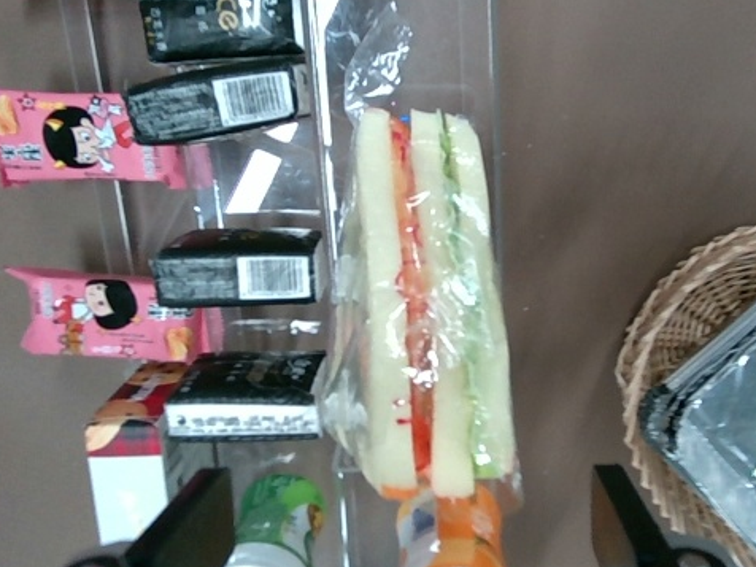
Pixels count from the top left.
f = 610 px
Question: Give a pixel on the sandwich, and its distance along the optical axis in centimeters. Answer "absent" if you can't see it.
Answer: x=426, y=308, 20.2 centimeters

